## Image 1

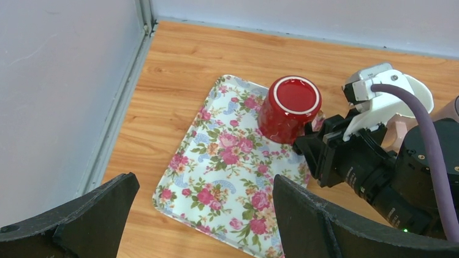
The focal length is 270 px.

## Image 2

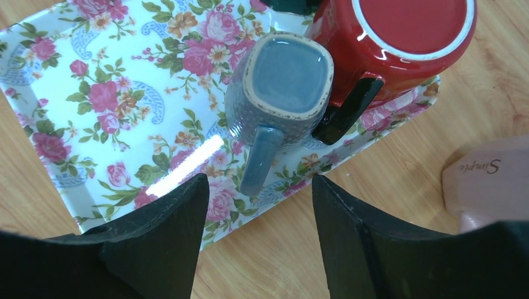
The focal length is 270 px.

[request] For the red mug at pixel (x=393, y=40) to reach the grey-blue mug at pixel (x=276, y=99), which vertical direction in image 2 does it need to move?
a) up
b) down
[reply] b
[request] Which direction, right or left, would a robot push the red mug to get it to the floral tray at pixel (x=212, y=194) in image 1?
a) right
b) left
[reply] b
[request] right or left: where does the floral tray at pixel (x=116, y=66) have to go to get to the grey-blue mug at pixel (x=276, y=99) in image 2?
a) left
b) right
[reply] b
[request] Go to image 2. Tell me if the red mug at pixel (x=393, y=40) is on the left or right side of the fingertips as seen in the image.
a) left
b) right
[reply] b
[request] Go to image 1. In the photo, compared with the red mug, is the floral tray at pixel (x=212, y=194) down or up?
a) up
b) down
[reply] b
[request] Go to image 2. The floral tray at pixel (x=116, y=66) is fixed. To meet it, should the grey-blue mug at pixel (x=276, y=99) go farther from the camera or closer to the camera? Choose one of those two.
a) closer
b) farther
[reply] b
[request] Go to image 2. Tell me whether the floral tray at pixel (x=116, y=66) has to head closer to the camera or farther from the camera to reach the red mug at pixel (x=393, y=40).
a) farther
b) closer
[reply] b
